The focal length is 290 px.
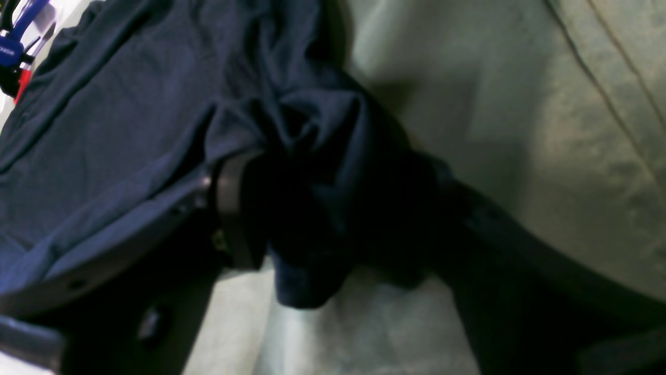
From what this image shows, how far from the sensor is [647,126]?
91 millimetres

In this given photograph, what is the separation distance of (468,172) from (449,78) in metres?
0.042

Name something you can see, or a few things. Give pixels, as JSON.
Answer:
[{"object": "shirt", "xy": [312, 157]}]

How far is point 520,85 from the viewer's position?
0.110 metres

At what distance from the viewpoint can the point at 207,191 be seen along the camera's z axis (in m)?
0.080

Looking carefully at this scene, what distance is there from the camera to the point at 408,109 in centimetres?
12.9

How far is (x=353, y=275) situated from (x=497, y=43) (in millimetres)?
115

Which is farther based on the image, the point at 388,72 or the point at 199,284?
the point at 388,72

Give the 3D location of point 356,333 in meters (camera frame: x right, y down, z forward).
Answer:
(0.010, 0.063, 0.123)

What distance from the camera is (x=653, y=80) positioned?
9.3cm

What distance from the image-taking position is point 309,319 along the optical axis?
0.440 ft

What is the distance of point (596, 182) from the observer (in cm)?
9.5

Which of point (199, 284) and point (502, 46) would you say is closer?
point (199, 284)

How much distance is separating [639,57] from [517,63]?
36 millimetres

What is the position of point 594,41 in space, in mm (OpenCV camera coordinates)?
(94, -53, 102)

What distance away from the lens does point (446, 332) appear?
0.107m

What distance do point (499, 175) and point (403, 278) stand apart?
55 mm

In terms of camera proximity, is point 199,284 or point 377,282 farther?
point 377,282
